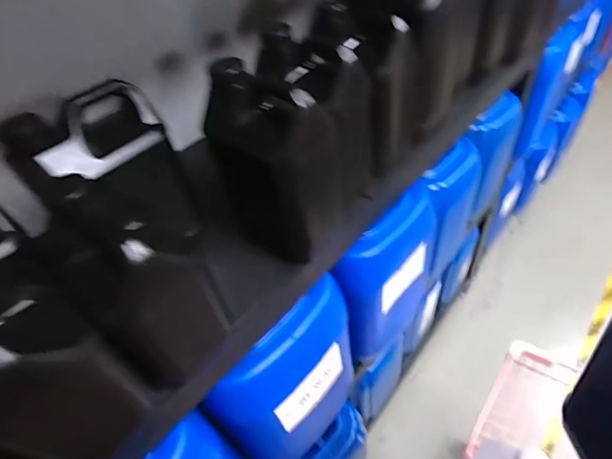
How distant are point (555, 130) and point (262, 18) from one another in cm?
139.7

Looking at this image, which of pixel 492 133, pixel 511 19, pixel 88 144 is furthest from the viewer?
pixel 492 133

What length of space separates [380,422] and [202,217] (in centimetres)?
107.4

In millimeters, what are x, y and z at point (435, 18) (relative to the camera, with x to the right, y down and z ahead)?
(186, -300, 541)

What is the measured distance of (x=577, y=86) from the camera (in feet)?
6.00

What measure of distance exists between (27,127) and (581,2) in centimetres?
157.0

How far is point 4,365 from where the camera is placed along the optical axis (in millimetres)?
268

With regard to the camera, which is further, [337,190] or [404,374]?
[404,374]

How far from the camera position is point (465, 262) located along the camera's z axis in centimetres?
143.1

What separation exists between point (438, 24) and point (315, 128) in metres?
0.31

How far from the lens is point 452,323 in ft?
5.23

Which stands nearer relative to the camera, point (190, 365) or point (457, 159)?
point (190, 365)

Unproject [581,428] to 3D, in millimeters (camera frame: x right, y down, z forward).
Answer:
(268, 194, 359)

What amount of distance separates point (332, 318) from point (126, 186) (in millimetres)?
352

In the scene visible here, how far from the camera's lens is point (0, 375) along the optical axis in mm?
267

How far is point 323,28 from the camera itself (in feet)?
1.77

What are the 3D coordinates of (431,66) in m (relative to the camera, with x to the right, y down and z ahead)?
(0.192, -0.249, 0.580)

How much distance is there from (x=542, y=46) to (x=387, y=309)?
0.82 metres

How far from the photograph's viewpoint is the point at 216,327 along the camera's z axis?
1.429 feet

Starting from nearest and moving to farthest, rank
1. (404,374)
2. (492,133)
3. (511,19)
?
(511,19) → (492,133) → (404,374)

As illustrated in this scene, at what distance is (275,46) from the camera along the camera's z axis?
0.50 meters

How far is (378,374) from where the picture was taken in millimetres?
1076

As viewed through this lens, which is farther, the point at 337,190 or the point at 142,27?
the point at 142,27
